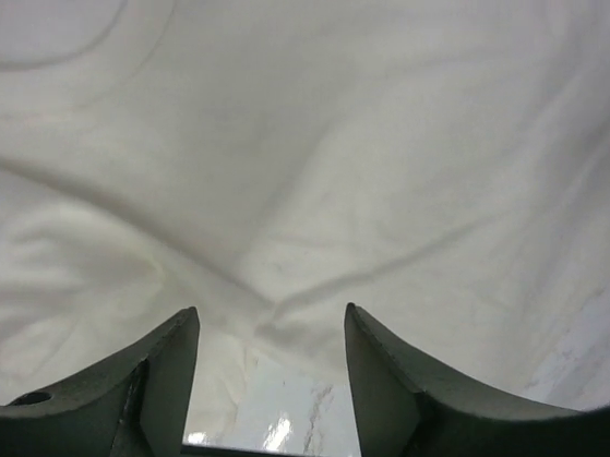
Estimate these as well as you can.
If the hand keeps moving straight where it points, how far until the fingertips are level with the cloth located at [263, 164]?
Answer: 14.4 cm
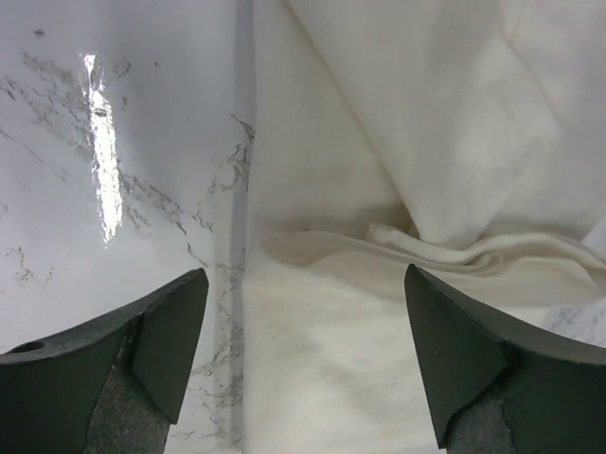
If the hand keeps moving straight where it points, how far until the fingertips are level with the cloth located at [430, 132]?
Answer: 6.6 cm
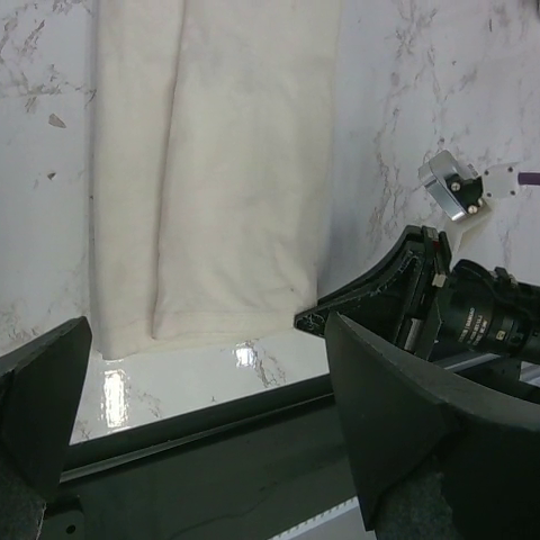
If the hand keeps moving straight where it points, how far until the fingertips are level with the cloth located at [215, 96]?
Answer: 22.5 cm
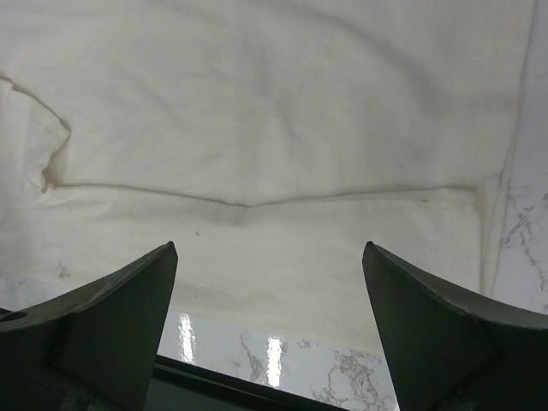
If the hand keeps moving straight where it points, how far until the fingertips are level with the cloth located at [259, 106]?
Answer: 15.3 cm
